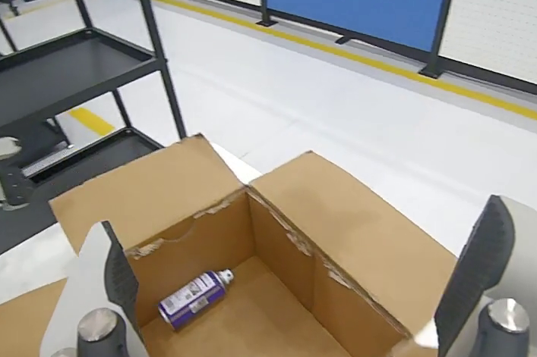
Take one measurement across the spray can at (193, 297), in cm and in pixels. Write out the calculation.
Real size ≈ 11.3 cm
Endpoints: (164, 319), (230, 271)
Size in the image = √((230 - 164)² + (319 - 271)²) = 82 px
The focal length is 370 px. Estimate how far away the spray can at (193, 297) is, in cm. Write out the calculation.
Distance from the camera = focal length · real size / size in the image = 370 · 11.3 / 82 = 51.0 cm
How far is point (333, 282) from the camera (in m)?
0.44
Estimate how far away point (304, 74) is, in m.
2.34
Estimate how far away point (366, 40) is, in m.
2.59
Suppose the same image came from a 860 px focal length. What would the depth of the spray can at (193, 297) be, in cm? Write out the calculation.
Distance from the camera = focal length · real size / size in the image = 860 · 11.3 / 82 = 118.5 cm
